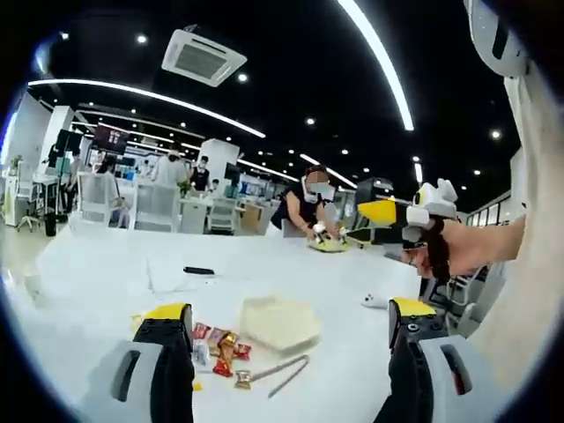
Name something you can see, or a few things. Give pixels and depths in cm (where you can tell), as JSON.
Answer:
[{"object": "person", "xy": [308, 202], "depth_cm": 177.0}, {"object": "white table", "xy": [96, 282]}]

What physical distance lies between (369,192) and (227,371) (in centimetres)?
214.6

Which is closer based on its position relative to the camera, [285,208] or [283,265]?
[283,265]

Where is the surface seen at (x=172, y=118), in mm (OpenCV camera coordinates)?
(-3183, -2737, 3968)

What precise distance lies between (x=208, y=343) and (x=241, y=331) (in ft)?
0.337

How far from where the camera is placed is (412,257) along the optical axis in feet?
0.826

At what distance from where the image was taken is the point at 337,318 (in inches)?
20.40

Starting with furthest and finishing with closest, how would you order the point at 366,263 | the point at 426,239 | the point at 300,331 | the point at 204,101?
the point at 204,101
the point at 366,263
the point at 300,331
the point at 426,239

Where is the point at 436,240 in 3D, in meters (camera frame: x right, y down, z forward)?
(0.224, 0.035, 0.210)

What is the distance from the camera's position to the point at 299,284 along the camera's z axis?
2.420ft

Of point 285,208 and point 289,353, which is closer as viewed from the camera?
point 289,353

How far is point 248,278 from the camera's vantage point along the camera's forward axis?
684 mm

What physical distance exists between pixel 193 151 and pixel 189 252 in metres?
6.053

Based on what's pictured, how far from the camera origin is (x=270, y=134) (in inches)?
173.28

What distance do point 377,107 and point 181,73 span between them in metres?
2.973

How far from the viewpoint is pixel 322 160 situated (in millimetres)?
5399

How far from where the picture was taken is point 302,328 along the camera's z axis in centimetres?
43.2

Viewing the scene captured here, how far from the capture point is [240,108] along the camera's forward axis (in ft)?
11.066
